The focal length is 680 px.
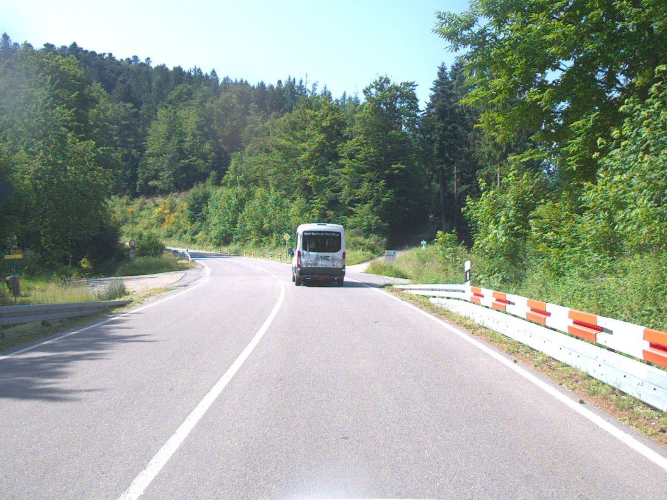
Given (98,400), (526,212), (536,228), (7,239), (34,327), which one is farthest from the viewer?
(7,239)

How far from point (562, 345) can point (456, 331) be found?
355 cm

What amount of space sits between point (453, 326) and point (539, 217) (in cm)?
704

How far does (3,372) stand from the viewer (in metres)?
9.02

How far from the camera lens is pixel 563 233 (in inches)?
643

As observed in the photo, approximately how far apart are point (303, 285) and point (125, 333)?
15.2 metres

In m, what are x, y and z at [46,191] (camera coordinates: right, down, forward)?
(-21.34, -4.15, 51.53)

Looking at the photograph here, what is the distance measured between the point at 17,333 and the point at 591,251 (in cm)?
1140

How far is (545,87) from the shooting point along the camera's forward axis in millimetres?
18516

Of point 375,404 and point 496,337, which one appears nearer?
point 375,404

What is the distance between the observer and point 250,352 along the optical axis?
33.1 feet

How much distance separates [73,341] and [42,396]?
184 inches

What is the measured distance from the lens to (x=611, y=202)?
1292 cm

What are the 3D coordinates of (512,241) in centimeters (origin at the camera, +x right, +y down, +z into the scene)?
(484, -23, 1835)

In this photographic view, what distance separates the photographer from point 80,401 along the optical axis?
282 inches

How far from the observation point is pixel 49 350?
10800 millimetres

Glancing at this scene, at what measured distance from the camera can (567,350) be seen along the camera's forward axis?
902cm

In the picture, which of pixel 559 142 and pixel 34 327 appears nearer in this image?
pixel 34 327

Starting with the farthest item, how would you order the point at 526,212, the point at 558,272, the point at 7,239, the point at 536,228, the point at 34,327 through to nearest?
1. the point at 7,239
2. the point at 526,212
3. the point at 536,228
4. the point at 558,272
5. the point at 34,327

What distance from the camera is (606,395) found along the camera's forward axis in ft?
22.9

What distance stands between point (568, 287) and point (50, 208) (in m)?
48.0

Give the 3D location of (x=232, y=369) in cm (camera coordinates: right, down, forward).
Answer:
(-128, 145, 873)

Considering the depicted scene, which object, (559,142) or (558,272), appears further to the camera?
(559,142)
